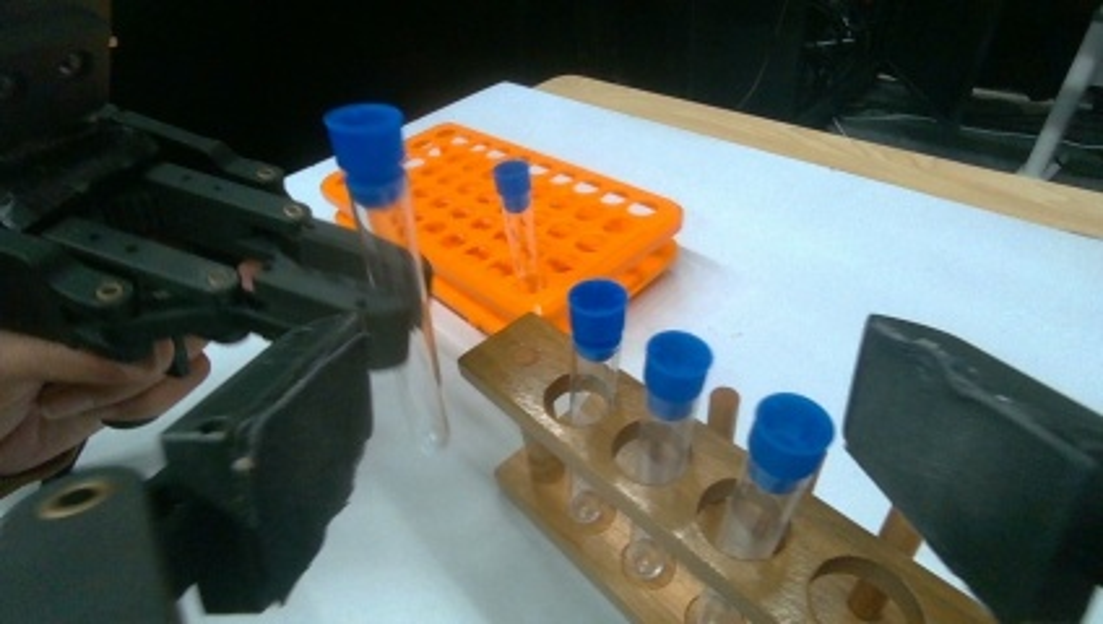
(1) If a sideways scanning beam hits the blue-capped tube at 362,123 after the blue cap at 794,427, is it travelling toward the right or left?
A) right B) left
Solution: B
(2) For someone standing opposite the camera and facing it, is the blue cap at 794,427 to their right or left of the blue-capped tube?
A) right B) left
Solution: B
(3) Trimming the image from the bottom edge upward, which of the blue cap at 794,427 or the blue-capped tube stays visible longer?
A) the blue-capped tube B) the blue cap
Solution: A
